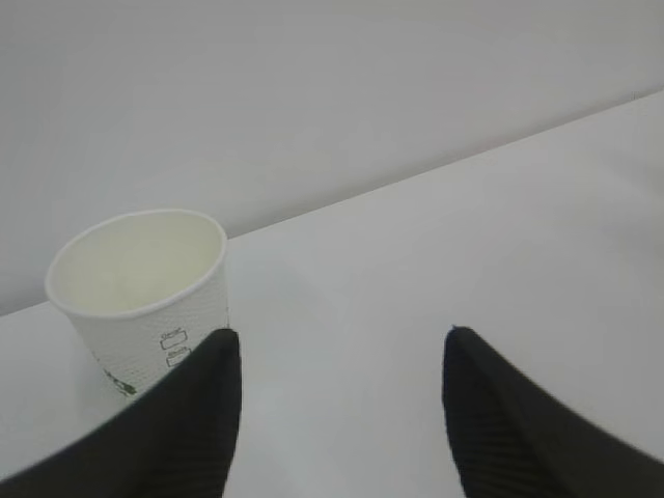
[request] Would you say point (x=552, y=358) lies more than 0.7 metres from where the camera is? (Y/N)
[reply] N
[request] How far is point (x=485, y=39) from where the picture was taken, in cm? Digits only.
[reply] 52.8
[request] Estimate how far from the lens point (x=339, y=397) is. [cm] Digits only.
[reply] 32.0
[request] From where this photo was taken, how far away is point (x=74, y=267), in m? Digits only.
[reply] 0.268
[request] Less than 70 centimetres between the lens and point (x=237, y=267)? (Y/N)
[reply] Y
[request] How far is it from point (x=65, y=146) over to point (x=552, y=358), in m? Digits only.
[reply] 0.376
